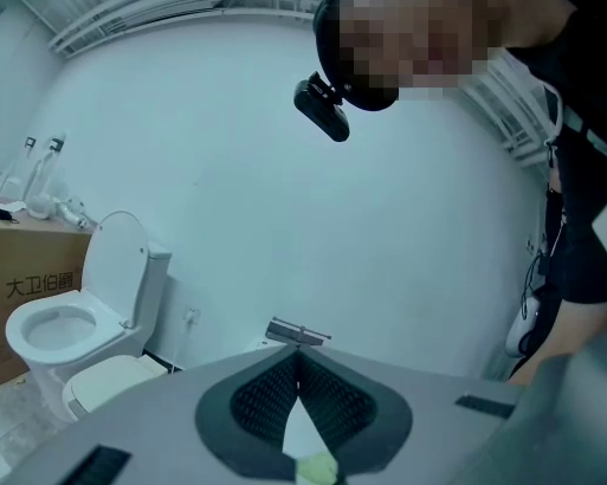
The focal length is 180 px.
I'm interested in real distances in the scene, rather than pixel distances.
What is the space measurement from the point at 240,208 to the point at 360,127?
2.487 ft

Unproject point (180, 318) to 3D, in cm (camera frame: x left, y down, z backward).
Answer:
(60.7, 36.8, -71.8)

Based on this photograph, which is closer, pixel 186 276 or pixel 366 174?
pixel 186 276

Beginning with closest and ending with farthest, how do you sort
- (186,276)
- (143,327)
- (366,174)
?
(143,327) → (186,276) → (366,174)

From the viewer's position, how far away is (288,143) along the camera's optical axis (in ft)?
2.707

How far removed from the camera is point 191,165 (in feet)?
2.545

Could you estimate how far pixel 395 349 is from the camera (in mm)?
792

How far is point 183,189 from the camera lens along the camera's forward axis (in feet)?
2.509

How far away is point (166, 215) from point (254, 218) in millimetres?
461

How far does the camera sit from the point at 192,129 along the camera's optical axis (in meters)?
0.790

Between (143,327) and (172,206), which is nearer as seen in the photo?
(143,327)

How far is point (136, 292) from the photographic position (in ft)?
1.593

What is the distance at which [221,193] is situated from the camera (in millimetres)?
780

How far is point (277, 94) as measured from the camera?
846mm

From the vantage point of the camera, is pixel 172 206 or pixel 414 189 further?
pixel 414 189

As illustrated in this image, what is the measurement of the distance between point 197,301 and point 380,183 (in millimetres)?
1061

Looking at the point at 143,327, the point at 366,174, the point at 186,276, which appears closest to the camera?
the point at 143,327

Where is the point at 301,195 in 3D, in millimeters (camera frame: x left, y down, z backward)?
(10, -215, -809)

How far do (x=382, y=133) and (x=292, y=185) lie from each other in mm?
599

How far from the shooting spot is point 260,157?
80.8 cm

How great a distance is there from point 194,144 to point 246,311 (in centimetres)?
88.5

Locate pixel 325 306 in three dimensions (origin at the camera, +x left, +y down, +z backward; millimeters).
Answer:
(-105, 294, -780)

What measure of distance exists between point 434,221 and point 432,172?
0.296 m
